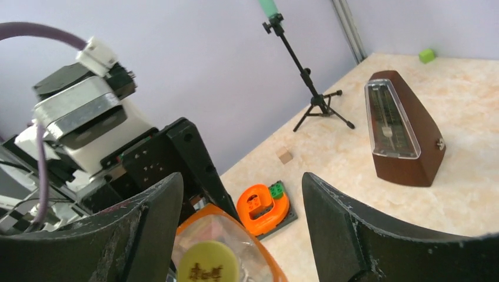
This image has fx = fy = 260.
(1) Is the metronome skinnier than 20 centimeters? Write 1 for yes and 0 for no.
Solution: 1
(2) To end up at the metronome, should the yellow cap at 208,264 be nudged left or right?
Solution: right
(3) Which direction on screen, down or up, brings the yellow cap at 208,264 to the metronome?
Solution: up
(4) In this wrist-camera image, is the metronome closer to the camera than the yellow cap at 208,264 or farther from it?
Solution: farther
